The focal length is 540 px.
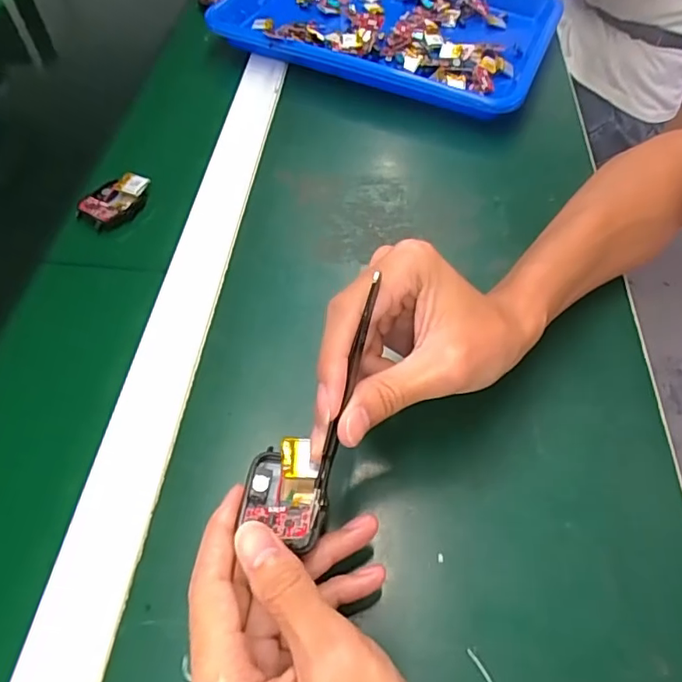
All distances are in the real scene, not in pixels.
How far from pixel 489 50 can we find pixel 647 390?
38.5cm

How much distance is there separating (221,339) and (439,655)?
0.22 m

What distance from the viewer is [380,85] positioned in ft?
1.66

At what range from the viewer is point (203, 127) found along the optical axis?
0.64 meters

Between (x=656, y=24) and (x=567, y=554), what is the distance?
2.653 ft

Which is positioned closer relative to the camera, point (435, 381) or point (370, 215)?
point (435, 381)

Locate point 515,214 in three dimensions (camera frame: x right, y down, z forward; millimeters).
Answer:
(144, -105, 431)

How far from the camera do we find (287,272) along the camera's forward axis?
1.294 feet

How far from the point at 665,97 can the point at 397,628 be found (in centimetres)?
89.7

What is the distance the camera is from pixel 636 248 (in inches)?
14.27

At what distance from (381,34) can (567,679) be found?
0.56 metres

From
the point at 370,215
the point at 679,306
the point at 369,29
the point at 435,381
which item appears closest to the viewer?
the point at 435,381

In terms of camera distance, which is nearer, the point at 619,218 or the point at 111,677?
the point at 111,677

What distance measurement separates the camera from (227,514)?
0.25 m

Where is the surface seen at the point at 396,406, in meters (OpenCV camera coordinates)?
(0.026, 0.030, 0.253)

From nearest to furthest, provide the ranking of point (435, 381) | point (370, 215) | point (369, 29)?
point (435, 381)
point (370, 215)
point (369, 29)

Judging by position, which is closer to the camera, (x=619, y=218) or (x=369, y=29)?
(x=619, y=218)

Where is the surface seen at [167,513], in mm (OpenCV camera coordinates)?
(-93, 93, 306)

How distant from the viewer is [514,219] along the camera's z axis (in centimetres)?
42.8

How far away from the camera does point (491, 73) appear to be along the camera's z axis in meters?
0.52

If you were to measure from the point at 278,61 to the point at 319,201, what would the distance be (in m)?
0.21

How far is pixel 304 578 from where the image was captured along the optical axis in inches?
8.90

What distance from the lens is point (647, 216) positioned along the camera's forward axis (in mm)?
351
